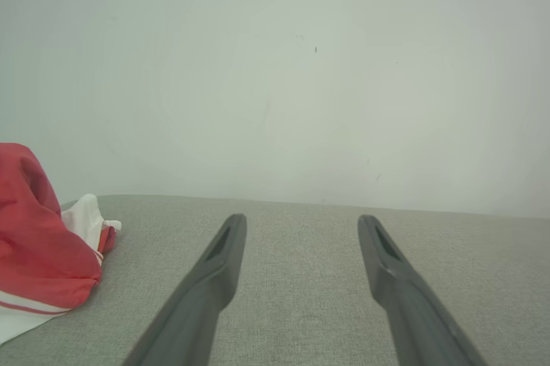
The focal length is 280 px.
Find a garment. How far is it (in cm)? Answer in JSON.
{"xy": [14, 258], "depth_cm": 20.9}
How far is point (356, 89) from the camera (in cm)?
56.6
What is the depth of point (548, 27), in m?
0.538
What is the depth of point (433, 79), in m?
0.570
